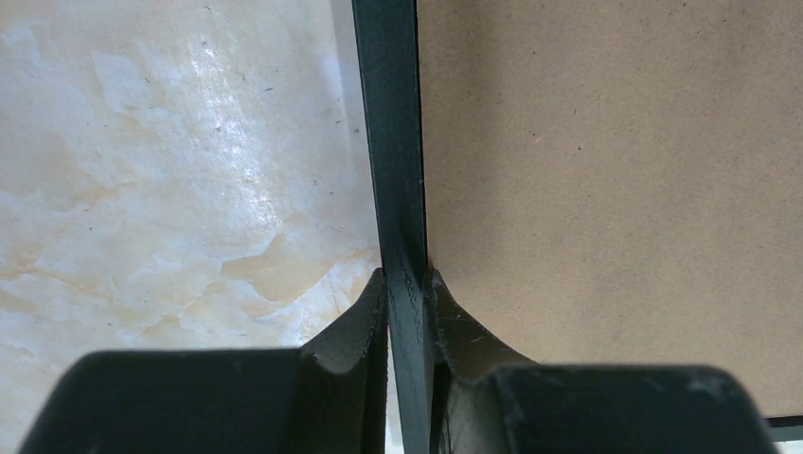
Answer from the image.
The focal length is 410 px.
- the brown cardboard sheet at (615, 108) horizontal offset from tool tip: Right by 6 cm.
- the brown cardboard sheet camera distance: 12 cm.
